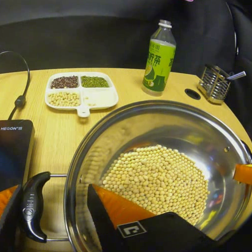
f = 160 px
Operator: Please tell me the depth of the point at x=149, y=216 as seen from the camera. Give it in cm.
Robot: Around 10 cm.
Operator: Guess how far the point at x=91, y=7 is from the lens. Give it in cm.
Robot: That's 37 cm.
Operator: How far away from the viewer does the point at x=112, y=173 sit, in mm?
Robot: It's about 195 mm away.
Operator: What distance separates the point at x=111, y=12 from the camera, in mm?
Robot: 405 mm or so.
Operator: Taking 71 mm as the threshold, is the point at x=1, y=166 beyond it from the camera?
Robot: yep
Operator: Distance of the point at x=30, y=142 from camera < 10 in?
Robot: yep
